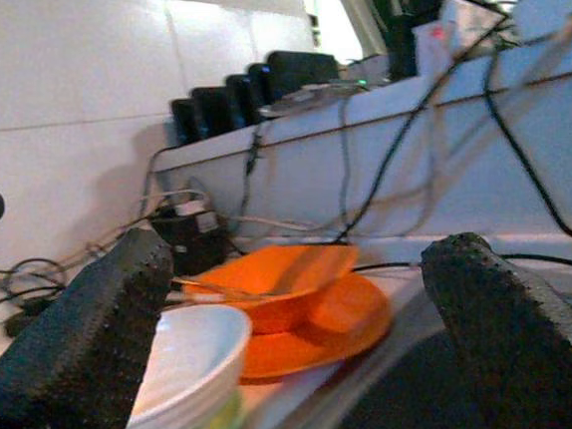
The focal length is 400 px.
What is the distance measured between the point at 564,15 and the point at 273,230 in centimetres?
47.6

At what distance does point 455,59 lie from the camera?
0.427 metres

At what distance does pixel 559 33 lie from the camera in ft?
1.158

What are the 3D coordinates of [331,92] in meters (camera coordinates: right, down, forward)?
(0.057, -0.154, 0.506)

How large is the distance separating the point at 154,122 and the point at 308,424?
30.84 inches

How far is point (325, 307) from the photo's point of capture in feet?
1.465

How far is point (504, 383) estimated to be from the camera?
72 millimetres

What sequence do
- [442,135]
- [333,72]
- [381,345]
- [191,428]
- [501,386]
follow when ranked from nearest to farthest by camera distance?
[501,386], [191,428], [381,345], [442,135], [333,72]

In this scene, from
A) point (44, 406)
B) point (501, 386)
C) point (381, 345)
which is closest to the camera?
point (44, 406)

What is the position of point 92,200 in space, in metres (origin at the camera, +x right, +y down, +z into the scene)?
(-0.397, -0.029, 0.804)

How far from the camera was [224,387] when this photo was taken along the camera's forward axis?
9.95 inches

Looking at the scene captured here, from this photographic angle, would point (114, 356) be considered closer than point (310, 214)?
Yes

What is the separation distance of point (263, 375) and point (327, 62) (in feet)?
1.991

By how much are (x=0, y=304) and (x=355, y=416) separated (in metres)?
0.665

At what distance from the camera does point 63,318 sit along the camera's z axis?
0.203 ft

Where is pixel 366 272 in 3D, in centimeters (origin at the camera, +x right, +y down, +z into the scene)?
(10.6, 7.8, 53.2)

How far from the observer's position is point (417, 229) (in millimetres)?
528

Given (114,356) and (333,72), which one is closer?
(114,356)

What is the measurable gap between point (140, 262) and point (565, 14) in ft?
1.367

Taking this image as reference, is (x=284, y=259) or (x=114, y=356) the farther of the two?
(x=284, y=259)

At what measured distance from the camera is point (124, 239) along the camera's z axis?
0.088 metres

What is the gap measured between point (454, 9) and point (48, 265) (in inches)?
30.19

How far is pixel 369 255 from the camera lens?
56.5 centimetres
